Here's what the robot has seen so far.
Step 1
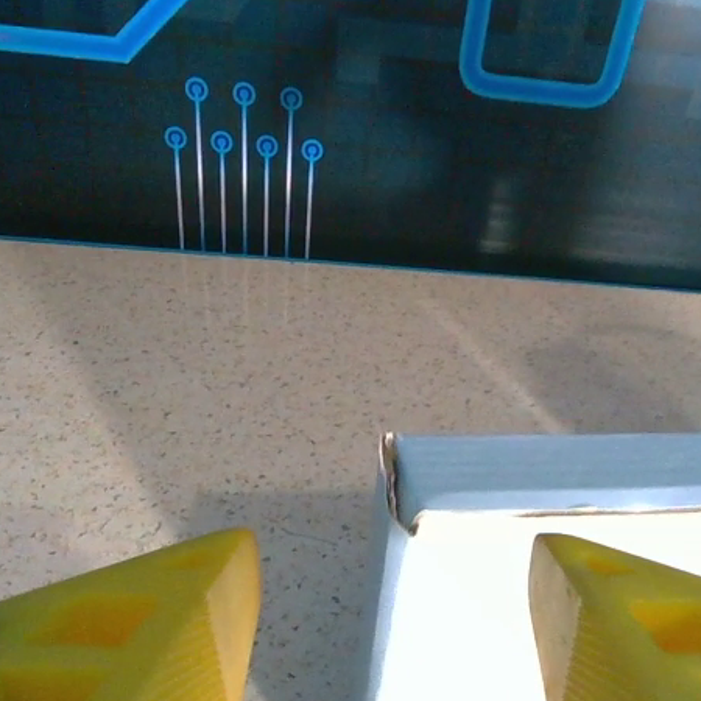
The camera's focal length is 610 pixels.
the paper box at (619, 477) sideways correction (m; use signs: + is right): 0.054
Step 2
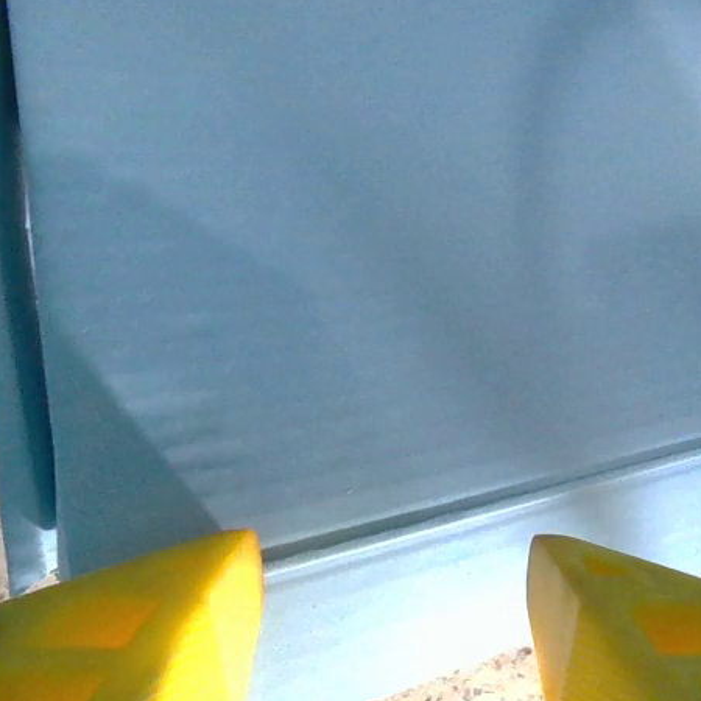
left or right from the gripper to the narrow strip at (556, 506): right
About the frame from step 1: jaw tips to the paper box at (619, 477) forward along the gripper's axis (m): 0.047
